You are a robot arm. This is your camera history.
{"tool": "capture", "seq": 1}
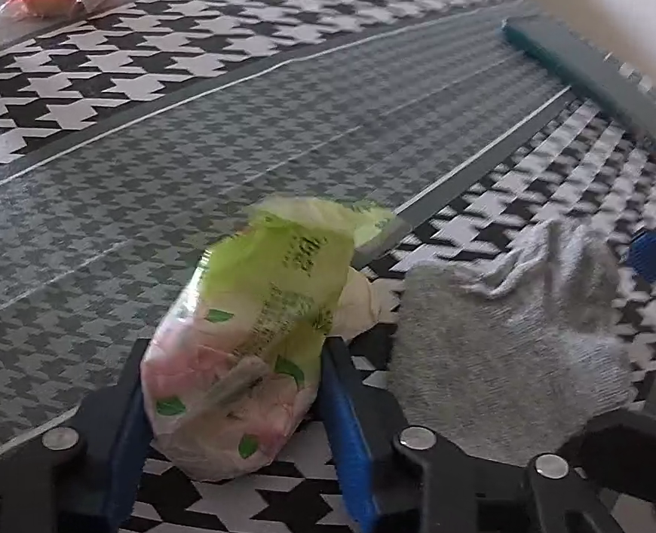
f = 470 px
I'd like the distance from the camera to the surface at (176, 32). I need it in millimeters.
Close to 230mm.
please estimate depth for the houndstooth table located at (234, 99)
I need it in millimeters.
Maybe 198mm.
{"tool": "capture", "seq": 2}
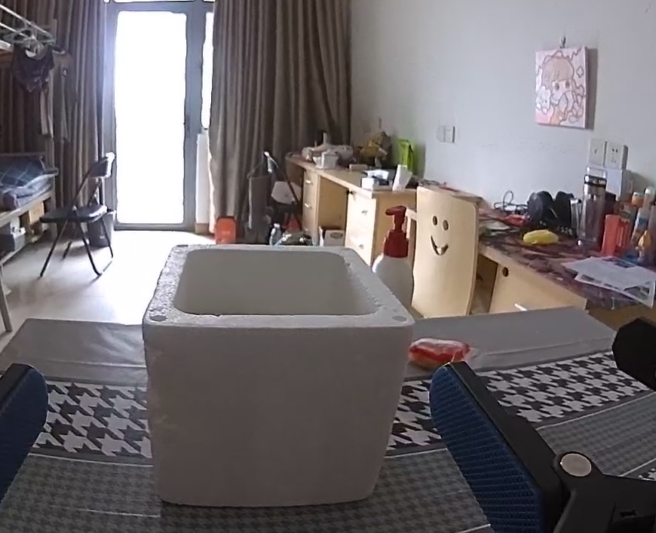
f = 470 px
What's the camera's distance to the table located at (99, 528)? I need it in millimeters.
The table located at (99, 528) sits about 263mm away.
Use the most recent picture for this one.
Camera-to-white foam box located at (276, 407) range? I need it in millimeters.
The camera is 286mm from the white foam box located at (276, 407).
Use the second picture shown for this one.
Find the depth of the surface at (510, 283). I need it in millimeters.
1115mm.
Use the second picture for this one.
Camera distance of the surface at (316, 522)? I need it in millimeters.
The depth is 309mm.
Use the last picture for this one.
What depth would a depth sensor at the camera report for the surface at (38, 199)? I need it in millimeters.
Depth: 2836mm.
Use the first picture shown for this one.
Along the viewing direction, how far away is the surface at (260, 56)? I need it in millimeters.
Roughly 224mm from the viewpoint.
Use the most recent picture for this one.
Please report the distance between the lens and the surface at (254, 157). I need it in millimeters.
Depth: 3708mm.
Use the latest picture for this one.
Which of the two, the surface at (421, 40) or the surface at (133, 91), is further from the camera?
The surface at (133, 91), it's more distant.
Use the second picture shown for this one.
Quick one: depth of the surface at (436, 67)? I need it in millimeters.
Its depth is about 2404mm.
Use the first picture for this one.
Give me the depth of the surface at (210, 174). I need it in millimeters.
Depth: 168mm.
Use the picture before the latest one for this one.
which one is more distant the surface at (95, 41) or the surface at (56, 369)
the surface at (95, 41)
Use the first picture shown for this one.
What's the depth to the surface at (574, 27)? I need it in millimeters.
Somewhere near 870mm.
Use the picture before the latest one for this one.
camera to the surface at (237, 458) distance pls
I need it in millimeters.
96mm from the camera.
